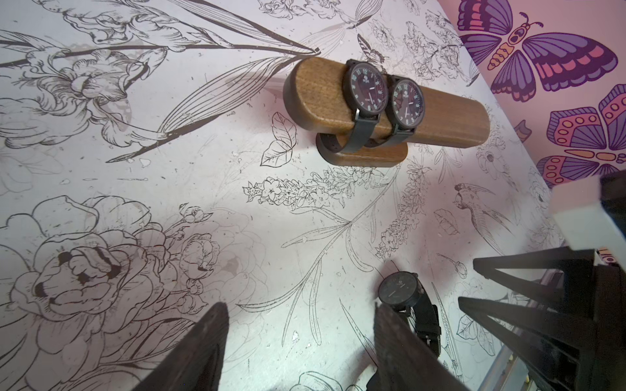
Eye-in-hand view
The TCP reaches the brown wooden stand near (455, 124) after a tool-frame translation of 6.4 inches right, 1.7 inches up and 6.9 inches forward.
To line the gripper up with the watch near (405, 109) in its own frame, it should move 3.5 inches right and 2.4 inches up.
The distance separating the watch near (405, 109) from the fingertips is 6.9 inches.
